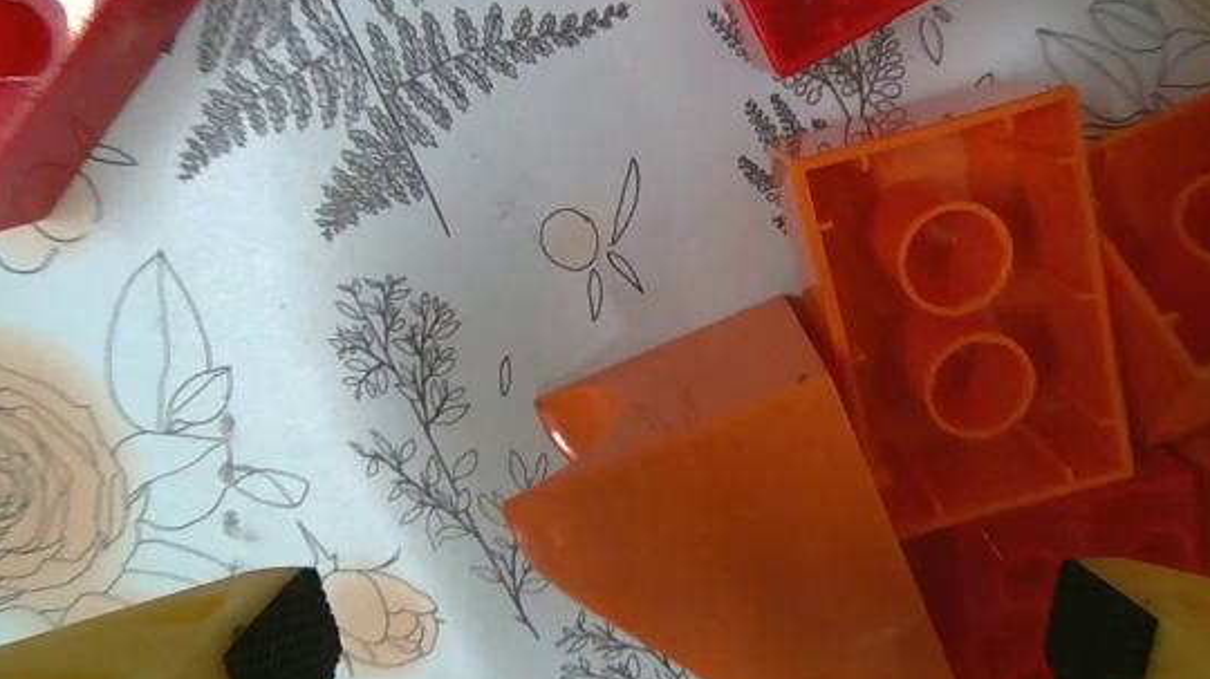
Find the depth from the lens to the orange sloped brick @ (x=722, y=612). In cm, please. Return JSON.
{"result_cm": 9.7}
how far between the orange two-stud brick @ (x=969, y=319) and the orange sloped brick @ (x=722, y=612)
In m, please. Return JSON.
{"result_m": 0.044}
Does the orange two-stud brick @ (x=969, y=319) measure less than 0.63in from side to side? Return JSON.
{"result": false}
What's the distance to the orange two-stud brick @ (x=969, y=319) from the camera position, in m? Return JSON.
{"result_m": 0.101}
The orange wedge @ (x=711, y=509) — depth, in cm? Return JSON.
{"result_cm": 9.4}
